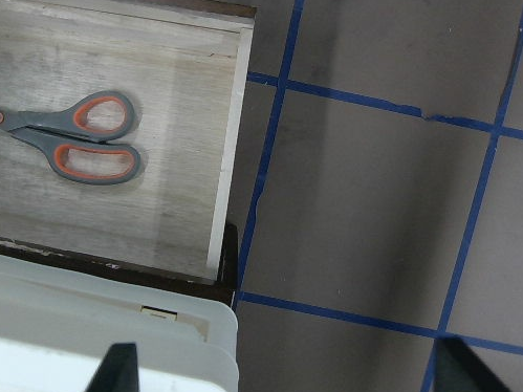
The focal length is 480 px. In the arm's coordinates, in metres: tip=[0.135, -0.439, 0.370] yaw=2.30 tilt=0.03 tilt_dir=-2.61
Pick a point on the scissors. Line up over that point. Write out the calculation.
Scissors: pixel (68, 137)
Going straight down, the gripper lands at: (256, 204)
Offset right in the image ≈ -0.159 m
Offset up in the image ≈ 0.075 m
Image right, in the arm's axes = (cos(yaw), sin(yaw)) = (cos(2.30), sin(2.30)) = (-0.666, 0.746)
Image up, in the arm's axes = (-sin(yaw), cos(yaw)) = (-0.746, -0.666)
Move = offset right · image right + offset up · image up = -0.159 · (-0.666, 0.746) + 0.075 · (-0.746, -0.666) = (0.050, -0.169) m
Target = tip + move = (0.135, -0.439) + (0.050, -0.169) = (0.185, -0.608) m
Distance to move = √(0.050² + (-0.169)²) = 0.176 m
Lined up before moving (within 0.02 m)? 0.176 ≥ 0.02, so no
